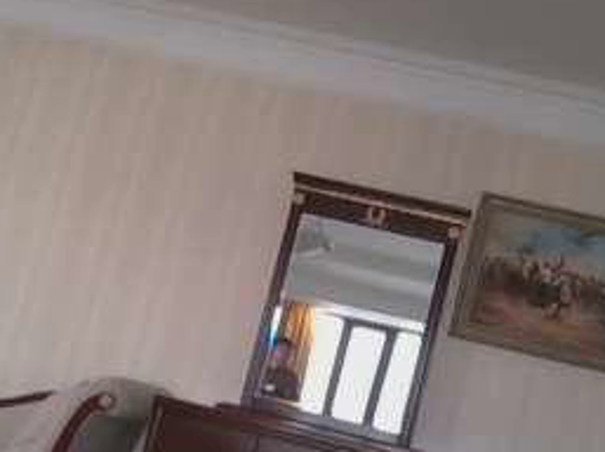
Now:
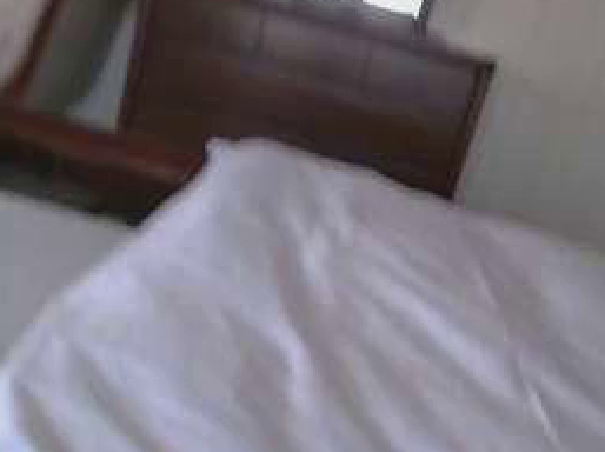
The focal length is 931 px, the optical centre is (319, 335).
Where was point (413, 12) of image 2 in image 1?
[396, 433]
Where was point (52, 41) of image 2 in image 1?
out of view
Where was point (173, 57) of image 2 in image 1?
out of view
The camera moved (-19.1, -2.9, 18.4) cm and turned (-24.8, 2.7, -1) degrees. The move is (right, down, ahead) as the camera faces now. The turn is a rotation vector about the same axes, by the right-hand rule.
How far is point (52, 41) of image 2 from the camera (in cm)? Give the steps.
In image 1: out of view, so can't triangulate
Depth ≈ 277.1 cm
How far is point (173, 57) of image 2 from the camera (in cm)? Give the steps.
In image 1: out of view, so can't triangulate
Depth ≈ 300.4 cm
